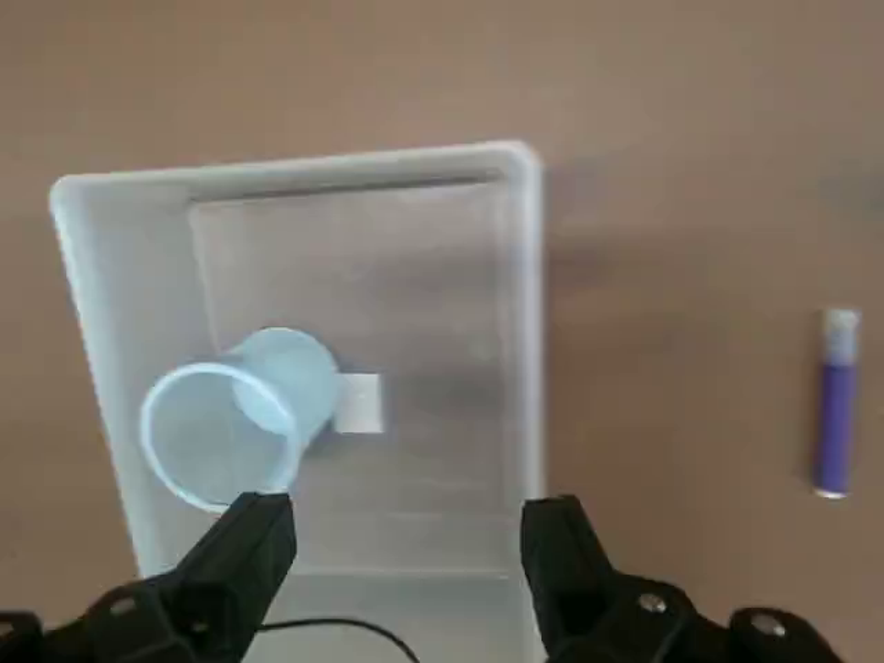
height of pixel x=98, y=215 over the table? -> Its height is 8cm.
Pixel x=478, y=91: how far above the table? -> Its height is 0cm.
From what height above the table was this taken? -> It's 36cm up.
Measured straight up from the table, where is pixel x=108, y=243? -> It's 7cm up.
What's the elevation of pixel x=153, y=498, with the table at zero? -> It's 8cm up.
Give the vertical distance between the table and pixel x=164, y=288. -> It's 3cm up.
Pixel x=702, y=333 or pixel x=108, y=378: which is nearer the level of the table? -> Pixel x=702, y=333 is lower.
